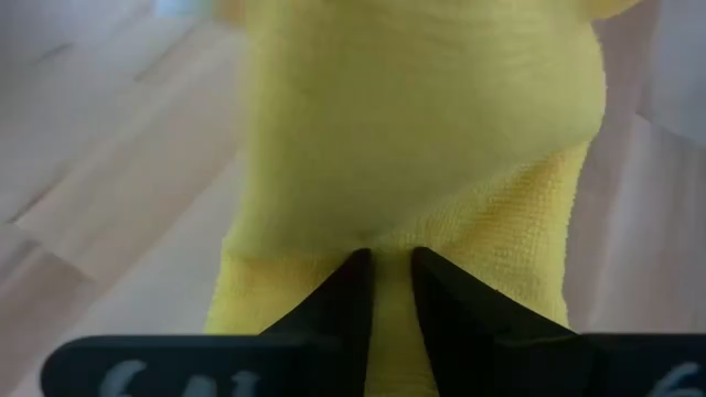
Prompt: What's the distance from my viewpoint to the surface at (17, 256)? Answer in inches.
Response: ~3.9in

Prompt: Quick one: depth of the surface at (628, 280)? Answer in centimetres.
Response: ~12.0cm

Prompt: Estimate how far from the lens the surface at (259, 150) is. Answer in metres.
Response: ~0.117m

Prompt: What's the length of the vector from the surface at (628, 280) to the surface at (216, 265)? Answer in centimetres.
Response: ~13.5cm

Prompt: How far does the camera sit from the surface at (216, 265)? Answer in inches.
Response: ~4.2in

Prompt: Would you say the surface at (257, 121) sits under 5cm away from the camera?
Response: no

